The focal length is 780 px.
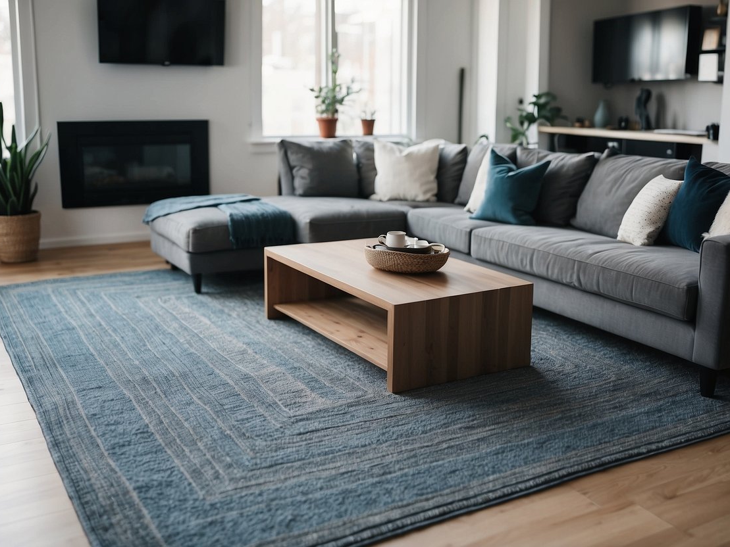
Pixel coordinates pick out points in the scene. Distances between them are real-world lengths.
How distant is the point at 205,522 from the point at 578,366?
1.76 m

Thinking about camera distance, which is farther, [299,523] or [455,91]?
[455,91]

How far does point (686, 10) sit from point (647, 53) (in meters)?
0.47

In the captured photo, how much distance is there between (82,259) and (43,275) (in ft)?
1.64

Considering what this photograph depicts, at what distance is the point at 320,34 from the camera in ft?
21.0

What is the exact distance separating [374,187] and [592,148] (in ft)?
7.92

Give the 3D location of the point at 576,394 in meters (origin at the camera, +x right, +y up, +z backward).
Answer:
(0.78, -0.45, -2.86)

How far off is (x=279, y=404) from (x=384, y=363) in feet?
1.41

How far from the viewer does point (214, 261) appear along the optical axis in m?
4.38

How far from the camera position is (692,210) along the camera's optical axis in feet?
11.0

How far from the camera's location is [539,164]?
4290 millimetres

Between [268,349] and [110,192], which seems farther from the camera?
[110,192]

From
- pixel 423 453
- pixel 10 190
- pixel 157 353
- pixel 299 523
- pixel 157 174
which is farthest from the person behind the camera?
pixel 157 174

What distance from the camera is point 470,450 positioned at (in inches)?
94.5

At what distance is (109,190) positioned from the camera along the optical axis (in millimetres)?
5739

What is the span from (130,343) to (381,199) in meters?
2.24

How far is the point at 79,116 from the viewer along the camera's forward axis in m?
5.54

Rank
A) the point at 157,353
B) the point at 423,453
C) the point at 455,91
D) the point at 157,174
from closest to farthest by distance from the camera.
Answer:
the point at 423,453 < the point at 157,353 < the point at 157,174 < the point at 455,91

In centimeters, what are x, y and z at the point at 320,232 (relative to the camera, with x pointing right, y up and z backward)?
(-25, 24, -450)

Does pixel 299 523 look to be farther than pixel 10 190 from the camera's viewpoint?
No

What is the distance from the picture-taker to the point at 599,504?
2.11 metres

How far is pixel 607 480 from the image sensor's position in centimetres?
225

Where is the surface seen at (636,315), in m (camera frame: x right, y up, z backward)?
(1.09, -0.17, -3.11)
